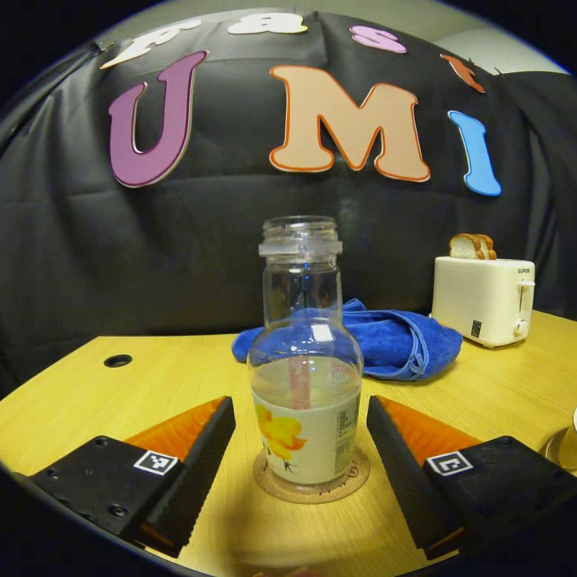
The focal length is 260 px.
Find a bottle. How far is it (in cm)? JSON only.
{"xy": [305, 363], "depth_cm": 10.2}
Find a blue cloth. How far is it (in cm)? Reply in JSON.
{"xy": [409, 345], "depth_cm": 27.7}
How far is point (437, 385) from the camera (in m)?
0.25
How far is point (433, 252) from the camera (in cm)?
47.4
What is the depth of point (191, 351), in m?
0.39
